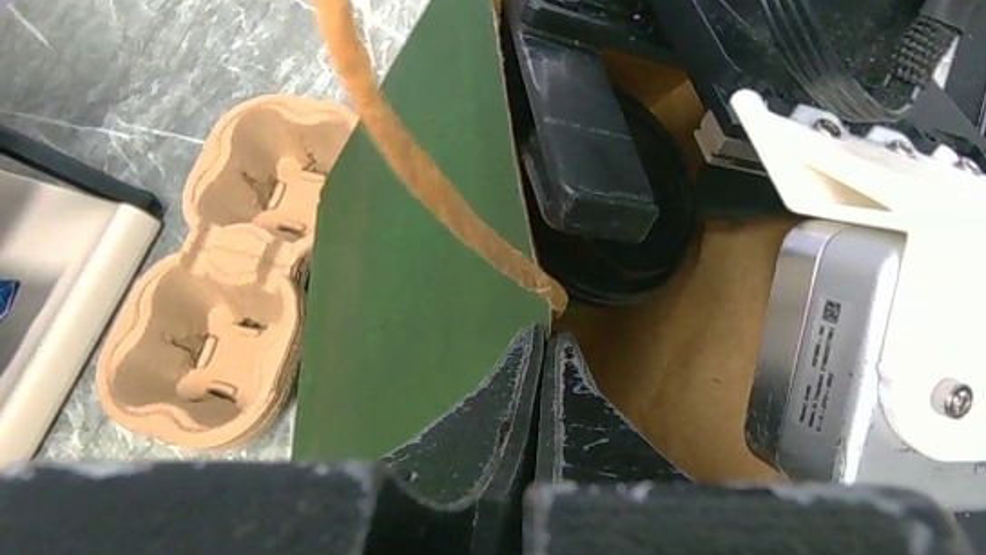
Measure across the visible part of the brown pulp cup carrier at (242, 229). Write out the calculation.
Real size ≈ 21.5 cm
Opposite edges: (171, 444), (287, 96)
Size in pixels = √((287 − 171)² + (444 − 96)²) = 367 px
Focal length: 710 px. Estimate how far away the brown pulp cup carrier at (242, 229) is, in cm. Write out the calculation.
Distance from the camera = focal length × real size ÷ size in pixels = 710 × 21.5 ÷ 367 = 41.6 cm
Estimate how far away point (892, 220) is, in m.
0.101
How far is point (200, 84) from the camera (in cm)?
52.8
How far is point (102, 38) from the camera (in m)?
0.551
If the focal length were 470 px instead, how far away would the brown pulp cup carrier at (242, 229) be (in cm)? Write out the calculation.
Distance from the camera = focal length × real size ÷ size in pixels = 470 × 21.5 ÷ 367 = 27.5 cm
